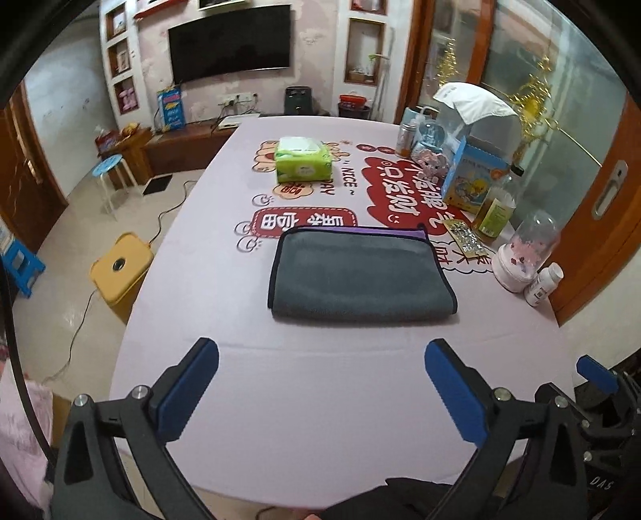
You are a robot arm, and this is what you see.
Q1. between point (304,117) and the tissue pack which is further from camera
A1. point (304,117)

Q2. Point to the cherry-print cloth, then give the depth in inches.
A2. The camera can't see the cherry-print cloth from here.

